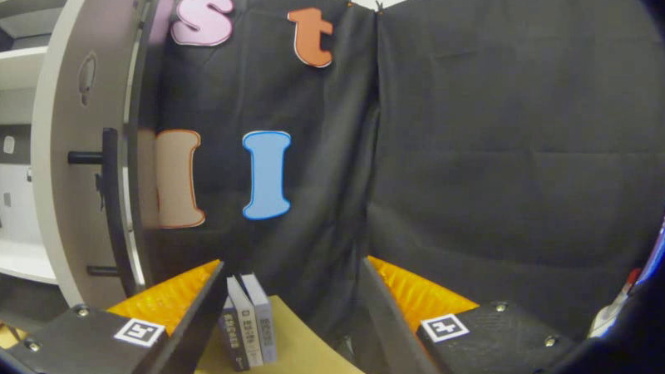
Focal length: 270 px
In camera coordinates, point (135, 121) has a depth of 11.4 inches.
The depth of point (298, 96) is 32.4 inches.
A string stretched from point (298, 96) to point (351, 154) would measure 11.2 inches.
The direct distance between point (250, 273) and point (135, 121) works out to 28.4 inches.
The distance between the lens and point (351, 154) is 36.2 inches.
